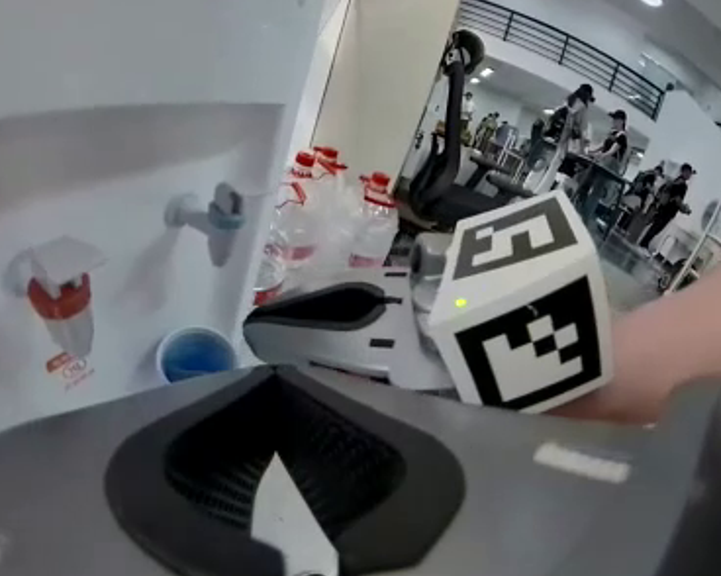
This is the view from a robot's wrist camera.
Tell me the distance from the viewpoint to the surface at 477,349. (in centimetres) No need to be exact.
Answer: Roughly 10 cm.
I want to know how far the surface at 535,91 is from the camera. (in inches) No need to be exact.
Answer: The depth is 199 in.
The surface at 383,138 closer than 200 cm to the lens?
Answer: yep
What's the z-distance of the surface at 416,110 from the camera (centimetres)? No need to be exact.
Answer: Approximately 103 cm.
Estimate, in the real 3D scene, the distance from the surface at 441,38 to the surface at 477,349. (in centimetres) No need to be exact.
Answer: Roughly 122 cm in a straight line.
